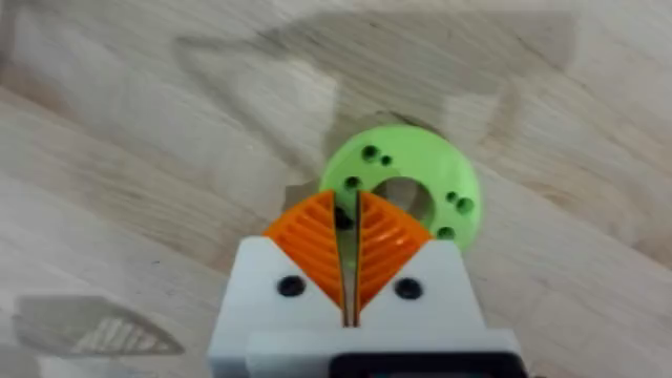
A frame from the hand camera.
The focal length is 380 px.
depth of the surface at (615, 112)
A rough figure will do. Close to 0.21 meters.
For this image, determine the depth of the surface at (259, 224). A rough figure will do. Around 0.23 meters.
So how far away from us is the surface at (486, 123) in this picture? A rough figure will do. Depth: 0.21 meters.
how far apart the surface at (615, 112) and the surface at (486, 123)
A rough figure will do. Just about 0.07 meters.
